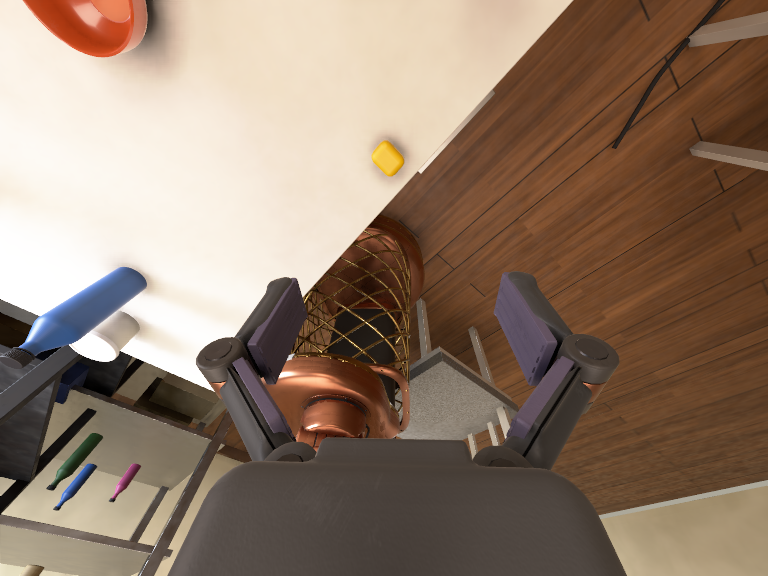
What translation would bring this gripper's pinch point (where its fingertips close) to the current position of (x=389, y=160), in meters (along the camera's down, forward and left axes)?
(-0.187, 0.256, -0.001)

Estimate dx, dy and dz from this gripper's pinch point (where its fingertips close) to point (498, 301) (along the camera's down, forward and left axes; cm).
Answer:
(0.3, -0.6, -4.8)

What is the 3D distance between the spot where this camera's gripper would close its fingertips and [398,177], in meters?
0.34

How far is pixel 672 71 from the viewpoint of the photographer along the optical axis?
36.21 inches

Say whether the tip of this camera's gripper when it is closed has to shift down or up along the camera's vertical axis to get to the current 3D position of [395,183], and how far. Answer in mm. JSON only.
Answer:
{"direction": "up", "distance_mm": 170}

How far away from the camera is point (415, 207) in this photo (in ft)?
4.02

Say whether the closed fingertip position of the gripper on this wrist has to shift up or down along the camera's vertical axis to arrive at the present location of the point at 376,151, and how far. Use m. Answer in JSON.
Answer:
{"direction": "up", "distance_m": 0.198}

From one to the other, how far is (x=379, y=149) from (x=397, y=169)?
1.47 inches

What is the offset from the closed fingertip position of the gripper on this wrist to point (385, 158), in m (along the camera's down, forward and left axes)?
(-0.189, 0.255, 0.005)

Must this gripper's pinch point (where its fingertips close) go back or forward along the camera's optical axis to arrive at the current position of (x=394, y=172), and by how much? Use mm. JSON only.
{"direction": "forward", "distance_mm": 268}

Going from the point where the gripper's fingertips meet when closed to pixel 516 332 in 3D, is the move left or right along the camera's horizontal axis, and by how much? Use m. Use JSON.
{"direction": "right", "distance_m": 0.048}

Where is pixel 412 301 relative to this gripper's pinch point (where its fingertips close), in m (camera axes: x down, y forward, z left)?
(0.061, 1.153, -0.128)

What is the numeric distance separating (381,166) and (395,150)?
2.9cm

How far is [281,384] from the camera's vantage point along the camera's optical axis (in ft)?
2.09

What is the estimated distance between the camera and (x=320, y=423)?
59.6cm

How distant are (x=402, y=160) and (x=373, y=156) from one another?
0.04 meters

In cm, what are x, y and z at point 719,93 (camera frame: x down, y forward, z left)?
(-67.7, 94.8, -116.7)

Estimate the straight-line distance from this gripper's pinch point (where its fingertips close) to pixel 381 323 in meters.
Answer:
1.06

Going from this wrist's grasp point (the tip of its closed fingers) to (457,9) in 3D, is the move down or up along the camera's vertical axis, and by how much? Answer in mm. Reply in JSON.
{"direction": "up", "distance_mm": 329}

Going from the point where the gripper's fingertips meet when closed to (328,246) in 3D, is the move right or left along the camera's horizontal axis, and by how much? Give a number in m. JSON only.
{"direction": "left", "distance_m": 0.110}
